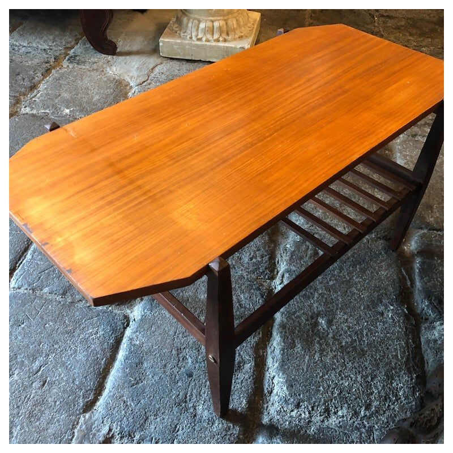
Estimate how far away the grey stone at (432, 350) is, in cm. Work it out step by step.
Edge pixels: (429, 322), (429, 374)
True span ~ 22.8 cm
Span in pixels = 374 - 322 = 52 px
Focal length ~ 480 px
Distance = focal length * true span / span in pixels = 480 * 22.8 / 52 = 210.5 cm
